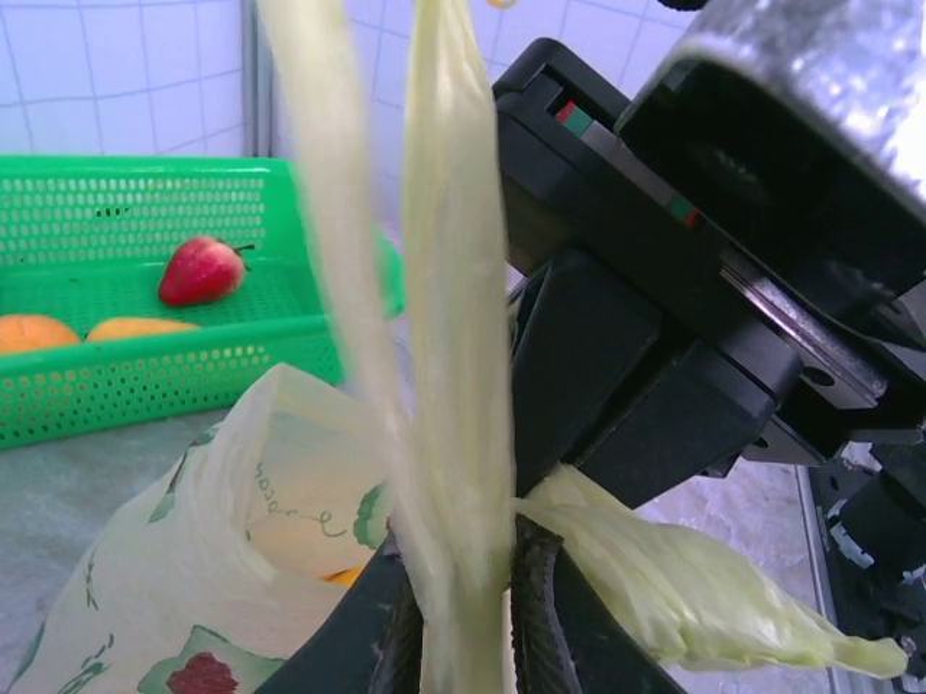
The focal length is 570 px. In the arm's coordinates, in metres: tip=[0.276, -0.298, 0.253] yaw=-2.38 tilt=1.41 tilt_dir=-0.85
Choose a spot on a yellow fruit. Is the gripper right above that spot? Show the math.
Yellow fruit: at (23, 333)
Going straight down, the gripper lands at: (469, 544)
Offset right in the picture ≈ -0.238 m
Offset up in the picture ≈ 0.223 m
Picture right, in the arm's axes = (cos(yaw), sin(yaw)) = (cos(-2.38), sin(-2.38)) = (-0.724, -0.690)
Picture up, in the arm's axes = (-sin(yaw), cos(yaw)) = (0.690, -0.724)
Move = offset right × picture right + offset up × picture up = -0.238 × (-0.724, -0.690) + 0.223 × (0.690, -0.724) = (0.326, 0.003) m
Target = tip + move = (0.276, -0.298) + (0.326, 0.003) = (0.602, -0.295) m
Length of the move = √(0.326² + 0.003²) = 0.326 m
Lined up (within 0.02 m)? 0.326 ≥ 0.02, so no
